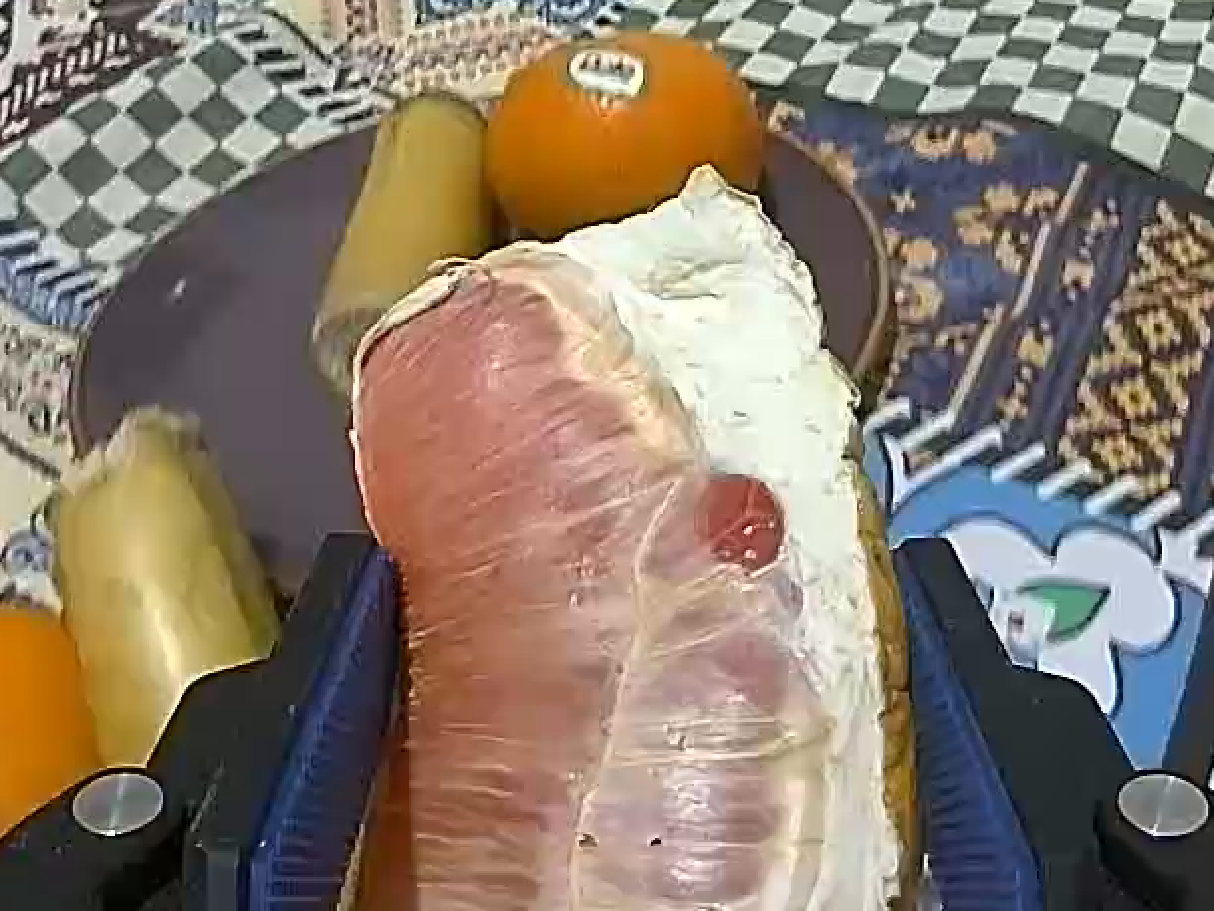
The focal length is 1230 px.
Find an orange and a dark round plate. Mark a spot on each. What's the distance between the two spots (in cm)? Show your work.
Orange: at (602, 128), depth ~ 27.4 cm
Dark round plate: at (205, 324), depth ~ 29.9 cm
Offset in the image plane ~ 11.1 cm
Depth offset = 29.9 - 27.4 = 2.5 cm
Distance = sqrt(offset in the image plane**2 + depth offset**2) = sqrt(11.1**2 + 2.5**2) = 11.4 cm
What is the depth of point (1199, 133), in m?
0.312
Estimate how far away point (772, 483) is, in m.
0.108
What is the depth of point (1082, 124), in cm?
31.8
